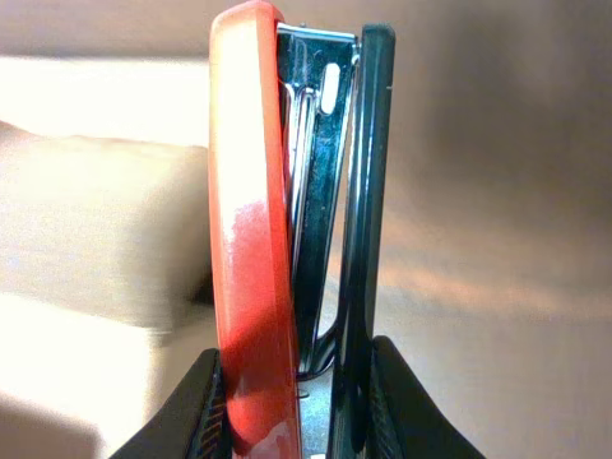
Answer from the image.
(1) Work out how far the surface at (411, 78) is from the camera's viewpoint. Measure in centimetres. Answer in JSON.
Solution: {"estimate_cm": 21.9}
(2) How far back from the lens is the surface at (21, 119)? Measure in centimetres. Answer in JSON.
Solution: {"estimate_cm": 26.1}
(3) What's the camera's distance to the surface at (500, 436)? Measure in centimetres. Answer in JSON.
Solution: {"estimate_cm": 20.1}
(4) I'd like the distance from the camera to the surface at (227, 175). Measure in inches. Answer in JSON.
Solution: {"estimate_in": 2.7}
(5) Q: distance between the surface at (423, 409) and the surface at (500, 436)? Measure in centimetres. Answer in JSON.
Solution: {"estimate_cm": 17.4}
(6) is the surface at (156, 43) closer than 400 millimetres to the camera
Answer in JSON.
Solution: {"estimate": true}
